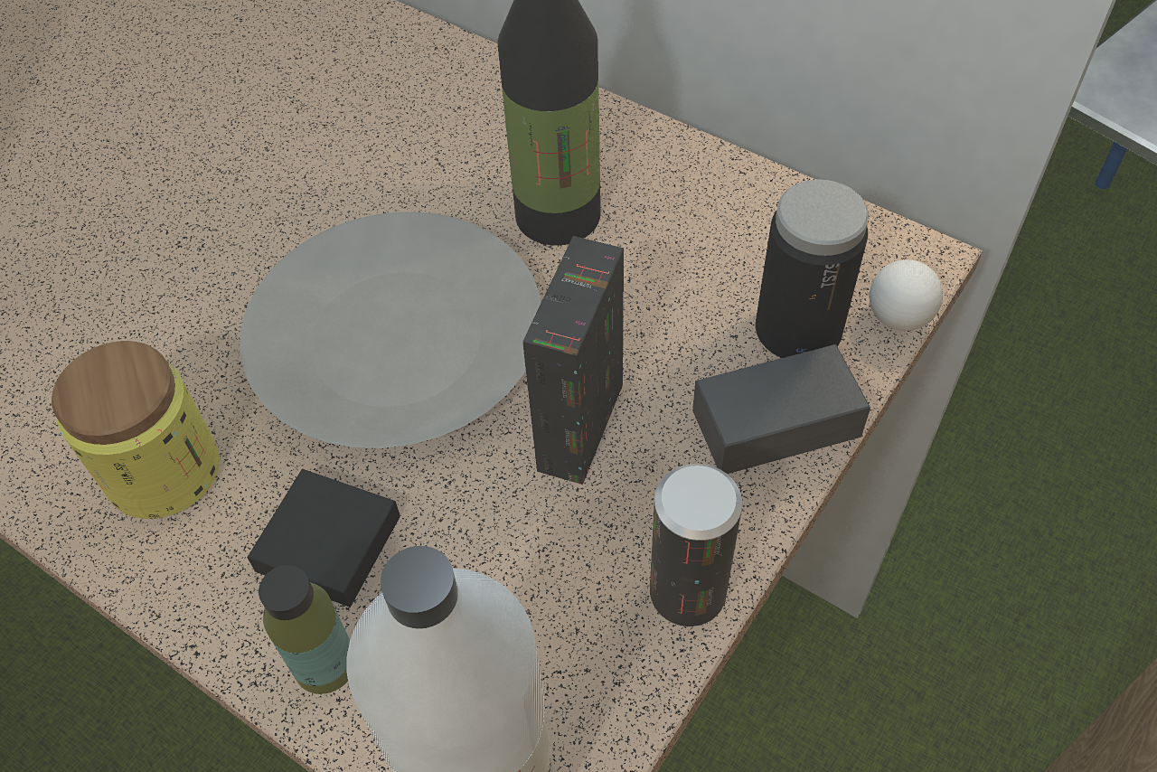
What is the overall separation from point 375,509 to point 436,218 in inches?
11.28

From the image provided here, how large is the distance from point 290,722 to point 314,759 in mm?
31

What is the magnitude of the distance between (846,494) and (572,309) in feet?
2.922

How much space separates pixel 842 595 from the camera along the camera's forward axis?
172.7 cm

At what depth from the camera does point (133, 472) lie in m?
0.784

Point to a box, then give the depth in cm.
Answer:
[576, 358], 72.1 cm

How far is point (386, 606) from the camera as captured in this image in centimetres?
48.9

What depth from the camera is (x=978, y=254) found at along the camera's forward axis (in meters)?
0.971

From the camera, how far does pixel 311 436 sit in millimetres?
851

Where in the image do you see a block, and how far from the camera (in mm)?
(779,409), 833 mm

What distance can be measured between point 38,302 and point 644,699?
0.614m

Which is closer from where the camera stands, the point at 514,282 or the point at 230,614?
the point at 230,614

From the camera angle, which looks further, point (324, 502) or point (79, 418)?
point (324, 502)

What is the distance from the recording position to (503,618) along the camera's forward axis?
0.513m

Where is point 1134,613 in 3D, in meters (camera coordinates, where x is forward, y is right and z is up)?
(1.744, 0.853, -0.348)

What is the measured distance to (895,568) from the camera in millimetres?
1799

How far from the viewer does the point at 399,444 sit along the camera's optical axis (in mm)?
845

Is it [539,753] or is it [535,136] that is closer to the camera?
[539,753]

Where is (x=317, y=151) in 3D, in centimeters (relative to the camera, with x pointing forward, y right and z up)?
(106.7, -24.5, 22.0)
